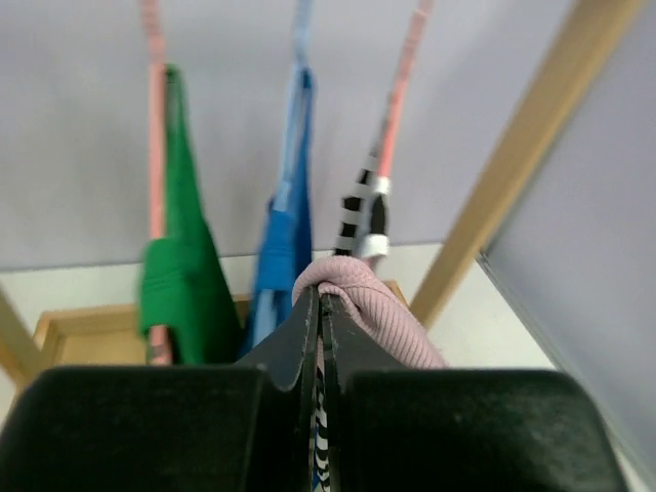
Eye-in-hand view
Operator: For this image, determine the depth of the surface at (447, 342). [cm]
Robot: 73.0 centimeters
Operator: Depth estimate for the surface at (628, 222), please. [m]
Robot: 0.664 meters
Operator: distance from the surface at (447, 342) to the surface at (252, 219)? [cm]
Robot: 42.4 centimeters
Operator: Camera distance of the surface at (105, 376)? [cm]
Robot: 3.4 centimeters
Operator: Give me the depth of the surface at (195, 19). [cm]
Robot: 49.6 centimeters
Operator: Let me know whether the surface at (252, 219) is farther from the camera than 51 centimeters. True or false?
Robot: true
